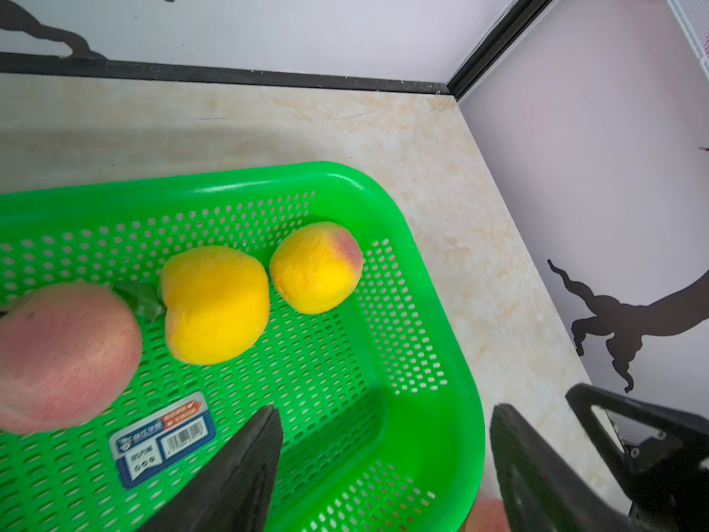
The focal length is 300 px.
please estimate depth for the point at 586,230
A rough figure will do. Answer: It's 49 centimeters away.
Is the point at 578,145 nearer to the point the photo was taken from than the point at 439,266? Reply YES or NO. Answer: NO
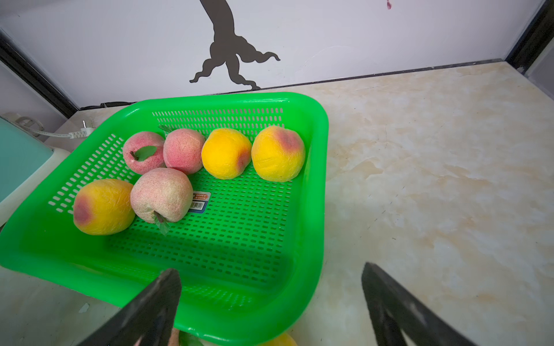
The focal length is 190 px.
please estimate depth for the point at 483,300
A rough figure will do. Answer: It's 19 centimeters away.
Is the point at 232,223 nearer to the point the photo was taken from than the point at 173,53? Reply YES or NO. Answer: YES
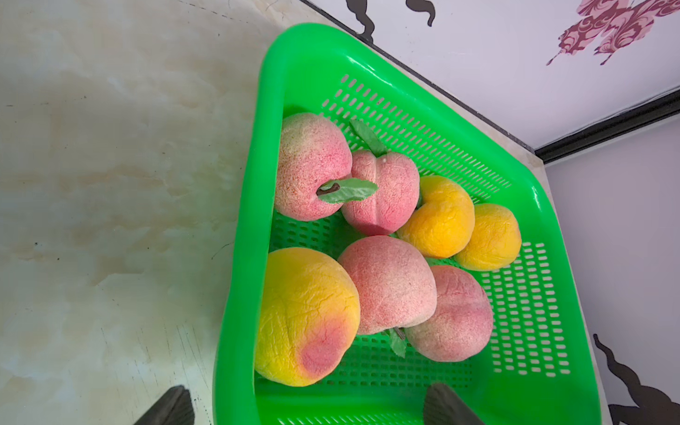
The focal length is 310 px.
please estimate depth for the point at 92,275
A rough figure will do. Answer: It's 16 centimeters away.
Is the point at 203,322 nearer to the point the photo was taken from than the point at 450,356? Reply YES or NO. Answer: YES
